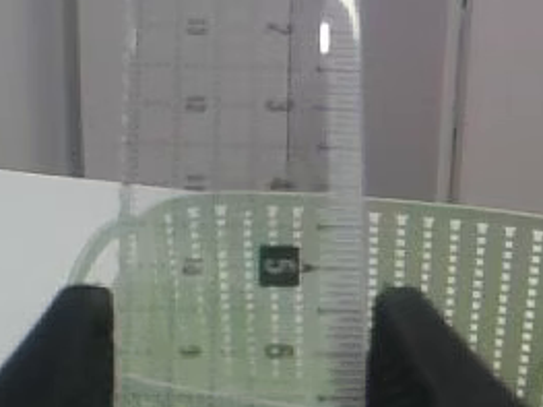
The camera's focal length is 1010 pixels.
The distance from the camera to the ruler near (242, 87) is 12.7 cm.
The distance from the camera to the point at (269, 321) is 12.3 cm.
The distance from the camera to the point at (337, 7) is 13.0 cm.
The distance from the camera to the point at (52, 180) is 71.8 cm.
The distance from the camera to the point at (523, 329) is 45.2 cm.
